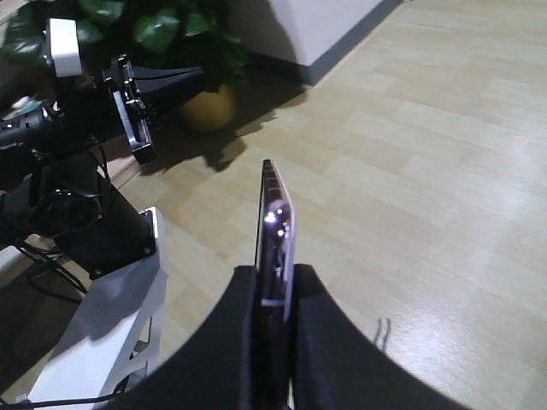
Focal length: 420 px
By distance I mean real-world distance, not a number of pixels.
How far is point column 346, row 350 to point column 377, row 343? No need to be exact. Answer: ~1.2 metres.
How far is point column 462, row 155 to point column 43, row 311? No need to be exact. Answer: ~1.6 metres.
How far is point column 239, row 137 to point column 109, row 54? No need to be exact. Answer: ~0.6 metres.
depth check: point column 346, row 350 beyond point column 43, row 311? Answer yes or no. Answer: No.
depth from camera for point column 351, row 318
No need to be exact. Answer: ~1.2 metres.
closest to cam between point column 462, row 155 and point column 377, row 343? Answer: Point column 377, row 343.
